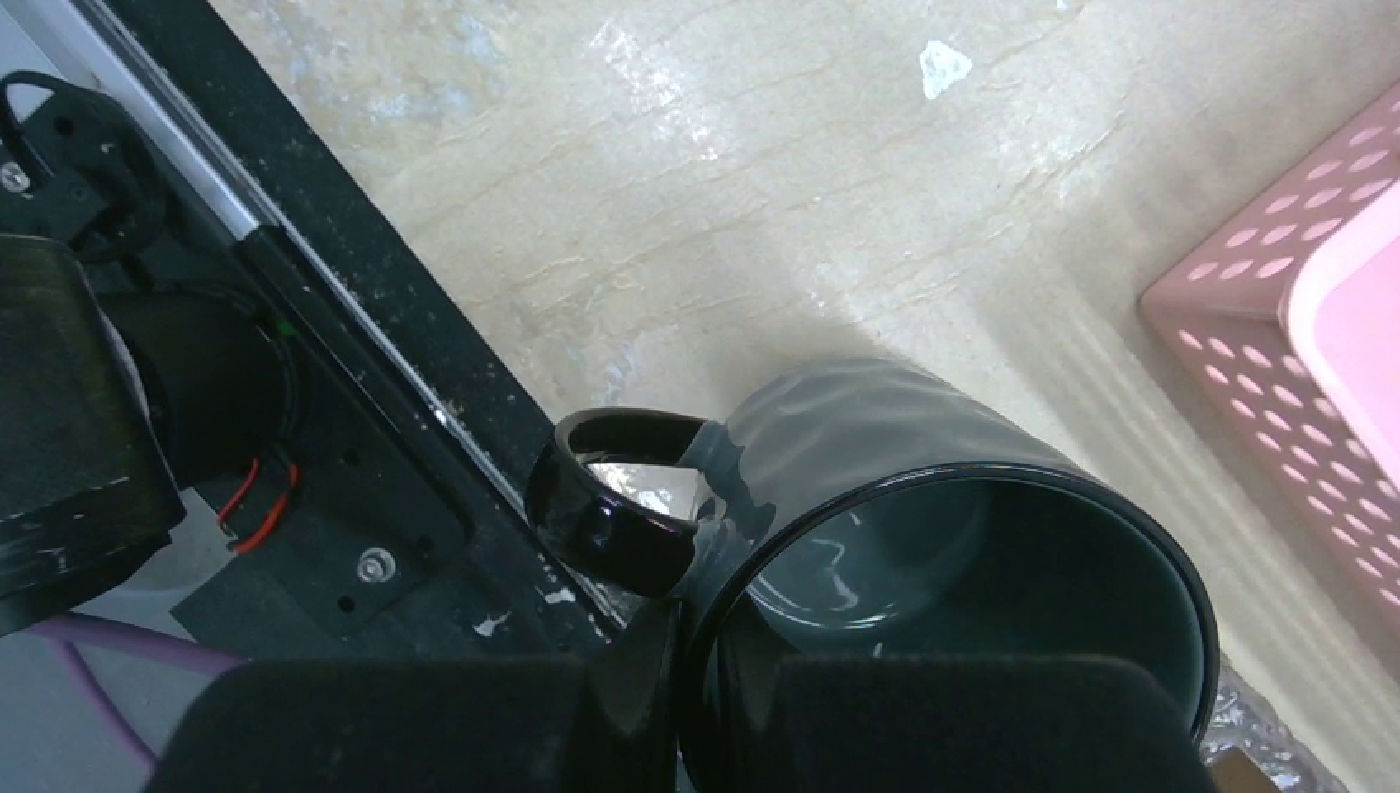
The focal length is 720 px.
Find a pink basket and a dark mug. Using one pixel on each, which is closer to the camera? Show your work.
Pink basket: at (1270, 309), depth ≈ 17.0 cm
Dark mug: at (907, 529), depth ≈ 19.1 cm
Depths: 17.0 < 19.1
Closer to the camera: pink basket
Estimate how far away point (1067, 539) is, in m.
0.153
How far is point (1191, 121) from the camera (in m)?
0.236
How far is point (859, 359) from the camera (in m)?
0.230
